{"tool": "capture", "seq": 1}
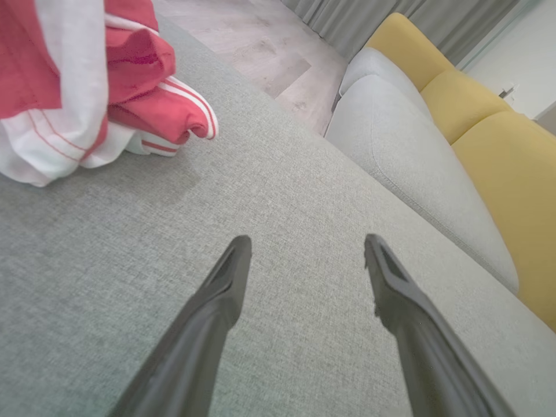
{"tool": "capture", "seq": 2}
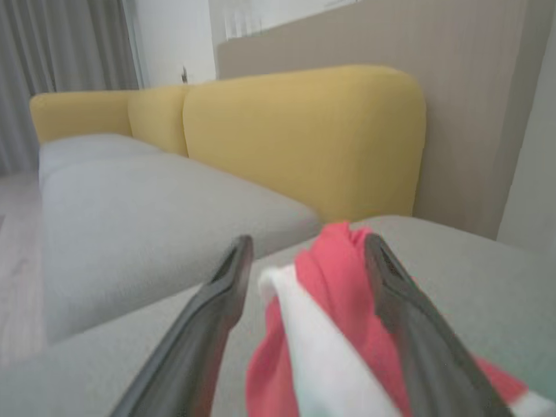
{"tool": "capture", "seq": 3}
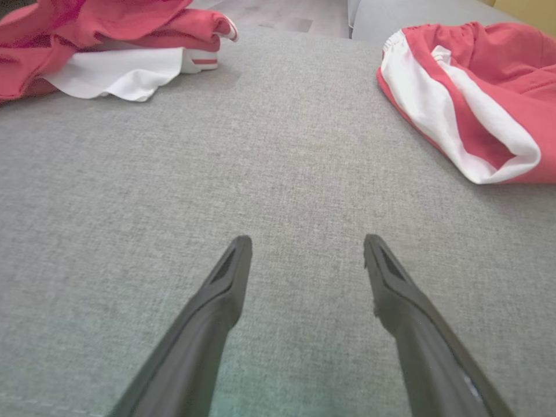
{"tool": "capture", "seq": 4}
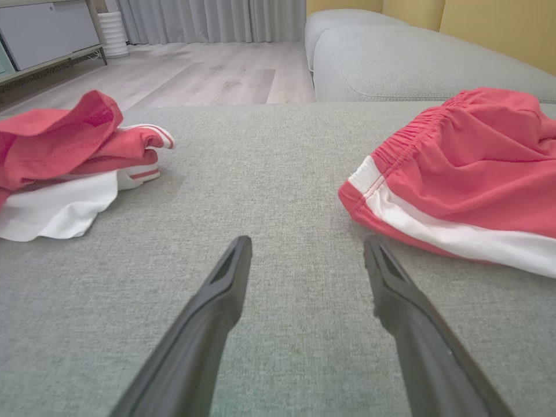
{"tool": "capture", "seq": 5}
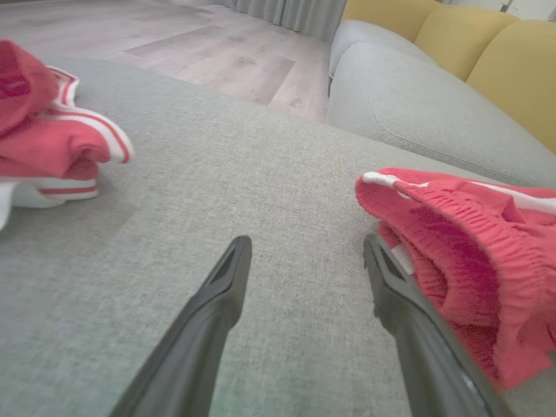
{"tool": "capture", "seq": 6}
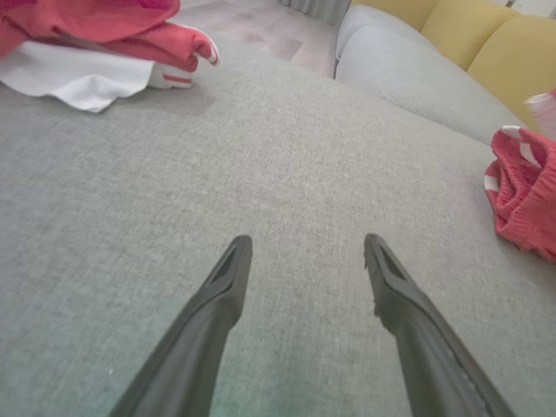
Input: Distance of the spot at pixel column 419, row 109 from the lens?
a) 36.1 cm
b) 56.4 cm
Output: b
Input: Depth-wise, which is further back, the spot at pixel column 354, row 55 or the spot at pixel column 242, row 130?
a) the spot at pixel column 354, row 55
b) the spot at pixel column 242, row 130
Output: a
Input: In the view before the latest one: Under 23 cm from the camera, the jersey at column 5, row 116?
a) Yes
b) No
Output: a
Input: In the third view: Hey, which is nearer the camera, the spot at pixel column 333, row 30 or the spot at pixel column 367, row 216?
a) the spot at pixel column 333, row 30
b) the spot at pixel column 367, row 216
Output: b
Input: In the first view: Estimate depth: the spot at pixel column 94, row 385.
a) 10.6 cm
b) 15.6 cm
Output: a
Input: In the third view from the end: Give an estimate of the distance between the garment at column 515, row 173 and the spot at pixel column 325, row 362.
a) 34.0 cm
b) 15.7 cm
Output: b
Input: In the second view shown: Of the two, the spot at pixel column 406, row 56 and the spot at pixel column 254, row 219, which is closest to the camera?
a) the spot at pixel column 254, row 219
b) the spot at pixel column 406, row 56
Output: a
